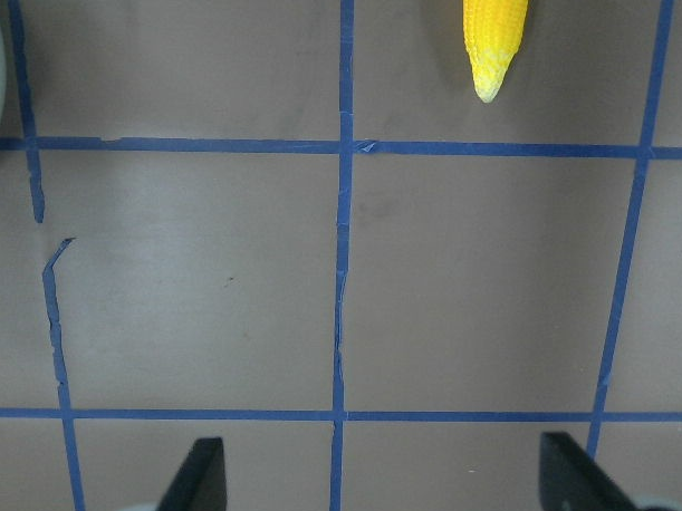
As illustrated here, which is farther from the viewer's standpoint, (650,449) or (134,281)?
(650,449)

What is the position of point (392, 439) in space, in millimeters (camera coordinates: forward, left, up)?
(470, -47, -167)

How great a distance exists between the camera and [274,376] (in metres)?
0.45

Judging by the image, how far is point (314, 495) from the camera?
48.5cm

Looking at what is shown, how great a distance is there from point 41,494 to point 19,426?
0.07m

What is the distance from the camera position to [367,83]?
39.1cm

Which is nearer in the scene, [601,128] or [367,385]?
[601,128]

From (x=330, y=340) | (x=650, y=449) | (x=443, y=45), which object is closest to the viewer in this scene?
(x=443, y=45)

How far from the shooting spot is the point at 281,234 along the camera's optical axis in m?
0.42

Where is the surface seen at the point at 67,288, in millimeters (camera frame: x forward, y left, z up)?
(427, 226, -27)

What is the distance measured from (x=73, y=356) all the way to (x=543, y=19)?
1.520ft

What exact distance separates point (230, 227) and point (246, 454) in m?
0.21

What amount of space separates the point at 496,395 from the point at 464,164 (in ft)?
0.68

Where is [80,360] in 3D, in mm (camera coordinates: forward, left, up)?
(444, 224, -91)

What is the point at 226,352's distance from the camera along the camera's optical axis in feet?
1.46

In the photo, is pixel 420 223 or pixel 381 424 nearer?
pixel 420 223

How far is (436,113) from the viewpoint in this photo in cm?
39.7

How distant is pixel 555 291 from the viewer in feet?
1.43

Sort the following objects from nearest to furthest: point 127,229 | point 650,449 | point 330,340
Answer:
point 127,229 < point 330,340 < point 650,449

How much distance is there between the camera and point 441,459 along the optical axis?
18.76 inches

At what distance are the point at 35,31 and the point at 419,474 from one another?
483mm

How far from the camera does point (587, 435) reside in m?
0.47

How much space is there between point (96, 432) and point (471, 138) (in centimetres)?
41.1
